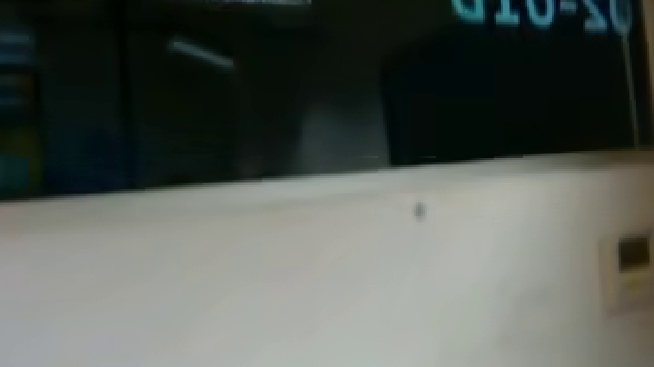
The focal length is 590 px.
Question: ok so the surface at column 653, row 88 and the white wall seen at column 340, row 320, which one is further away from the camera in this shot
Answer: surface at column 653, row 88

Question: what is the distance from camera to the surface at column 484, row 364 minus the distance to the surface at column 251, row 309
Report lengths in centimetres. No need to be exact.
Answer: 13

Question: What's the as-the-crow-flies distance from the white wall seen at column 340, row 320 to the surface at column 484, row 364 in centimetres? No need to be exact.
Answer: 24

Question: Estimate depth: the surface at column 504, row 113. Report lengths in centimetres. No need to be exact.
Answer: 89

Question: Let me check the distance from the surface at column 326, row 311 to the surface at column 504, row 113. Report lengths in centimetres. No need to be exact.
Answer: 42

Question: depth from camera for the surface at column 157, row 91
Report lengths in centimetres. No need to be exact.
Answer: 68

